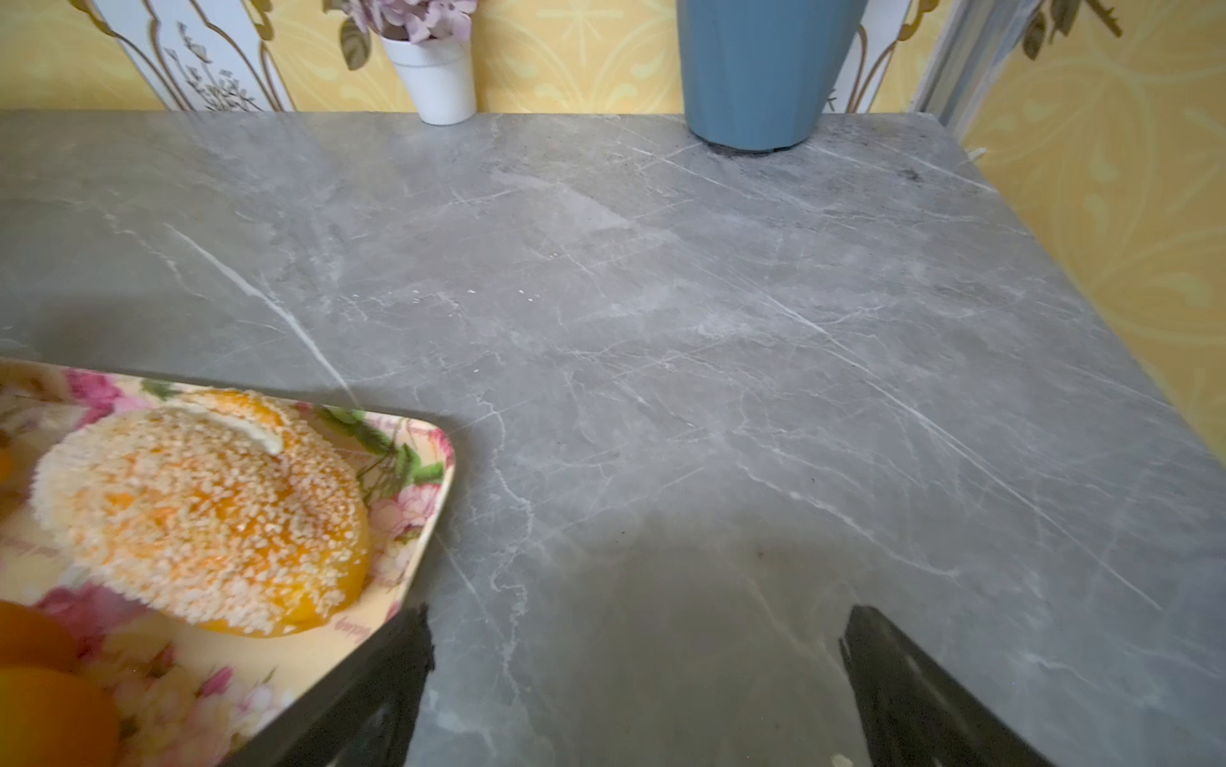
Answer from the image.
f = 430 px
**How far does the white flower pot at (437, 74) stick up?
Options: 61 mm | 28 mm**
61 mm

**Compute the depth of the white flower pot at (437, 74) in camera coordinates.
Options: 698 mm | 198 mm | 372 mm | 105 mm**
372 mm

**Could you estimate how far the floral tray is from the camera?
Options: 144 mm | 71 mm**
144 mm

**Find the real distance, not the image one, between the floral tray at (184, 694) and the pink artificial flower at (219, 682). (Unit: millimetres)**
11 mm

